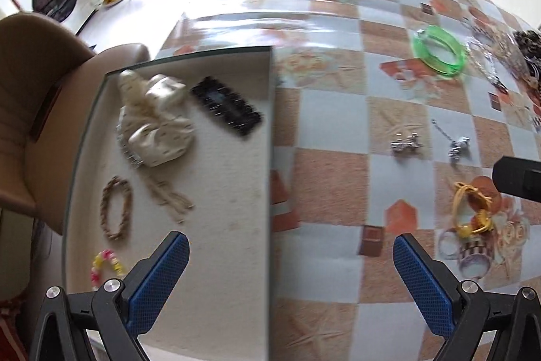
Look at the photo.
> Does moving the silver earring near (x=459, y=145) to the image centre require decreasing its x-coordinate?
yes
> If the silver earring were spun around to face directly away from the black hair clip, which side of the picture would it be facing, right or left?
right
